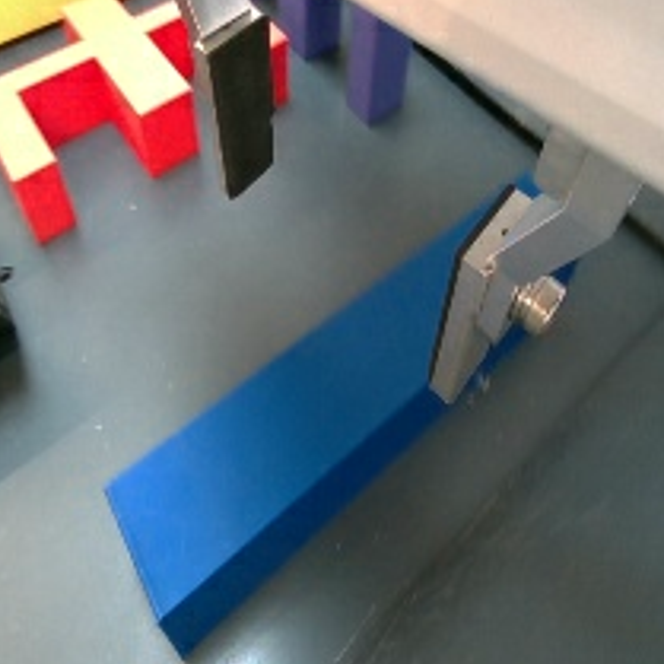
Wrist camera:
Prompt: Find a red notched block and give the pixel.
Response: column 112, row 100

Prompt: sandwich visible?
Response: nope

Prompt: Find the depth of the spot at pixel column 595, row 214. Use inches. Just the number.
Response: 3.6

